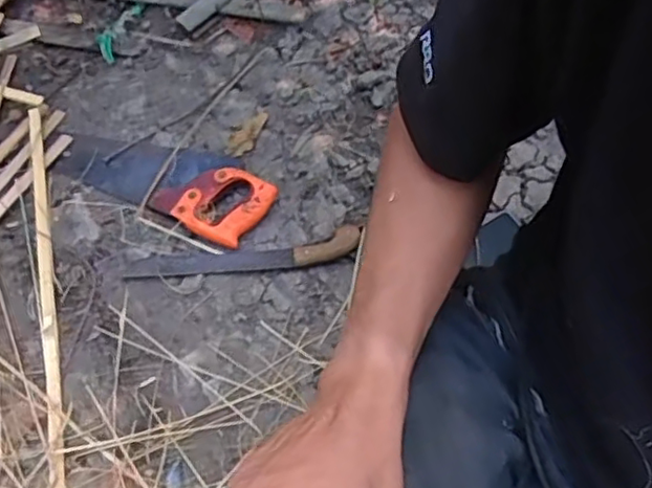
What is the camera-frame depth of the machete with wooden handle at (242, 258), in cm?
90.3
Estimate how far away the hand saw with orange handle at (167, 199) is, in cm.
97.0
